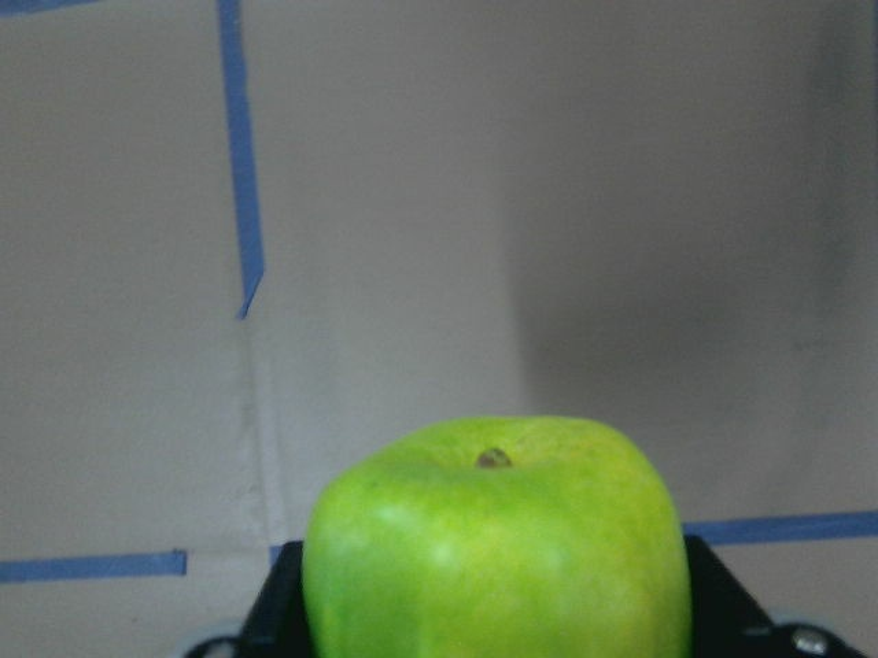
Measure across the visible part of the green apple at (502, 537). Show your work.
Actual span ~ 8.4 cm
Endpoints: (306, 537), (682, 537)
Apparent span = 682 - 306 = 376 px
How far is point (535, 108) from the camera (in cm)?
23.9
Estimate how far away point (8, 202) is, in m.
0.267
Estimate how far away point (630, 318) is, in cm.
24.1
